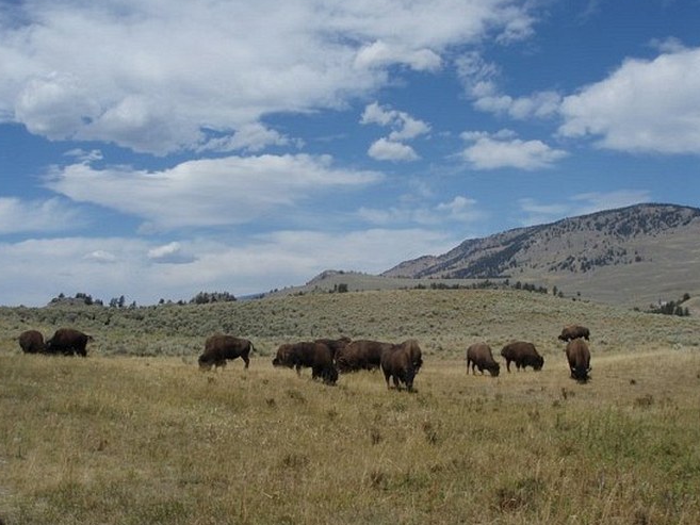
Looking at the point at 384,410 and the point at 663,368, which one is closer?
the point at 384,410

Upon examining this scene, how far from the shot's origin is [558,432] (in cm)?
1484

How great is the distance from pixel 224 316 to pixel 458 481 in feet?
219

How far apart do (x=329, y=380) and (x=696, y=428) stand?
1259cm

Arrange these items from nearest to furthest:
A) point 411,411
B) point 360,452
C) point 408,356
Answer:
1. point 360,452
2. point 411,411
3. point 408,356

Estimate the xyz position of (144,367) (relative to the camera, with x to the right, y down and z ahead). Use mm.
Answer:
(-7035, 3614, 23676)

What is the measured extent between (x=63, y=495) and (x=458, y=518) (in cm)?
535

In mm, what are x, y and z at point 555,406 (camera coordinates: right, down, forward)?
(6146, 4304, 20653)

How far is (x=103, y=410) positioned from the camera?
15302 mm

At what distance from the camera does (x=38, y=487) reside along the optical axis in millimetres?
9791

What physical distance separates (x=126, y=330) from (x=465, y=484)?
163ft

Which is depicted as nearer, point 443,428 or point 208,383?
point 443,428

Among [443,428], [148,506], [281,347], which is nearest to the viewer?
[148,506]

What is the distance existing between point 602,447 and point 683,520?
187 inches

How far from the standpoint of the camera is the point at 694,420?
56.3 ft

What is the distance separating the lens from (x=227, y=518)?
8.56m

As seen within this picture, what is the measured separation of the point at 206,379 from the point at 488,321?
188 feet

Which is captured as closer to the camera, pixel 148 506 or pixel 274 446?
pixel 148 506

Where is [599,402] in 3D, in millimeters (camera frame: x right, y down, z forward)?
(8128, 4556, 22523)

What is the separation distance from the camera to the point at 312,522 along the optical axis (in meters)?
8.22

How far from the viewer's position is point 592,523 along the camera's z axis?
26.6 feet

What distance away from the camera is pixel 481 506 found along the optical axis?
30.1ft

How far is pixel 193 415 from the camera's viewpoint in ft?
50.9
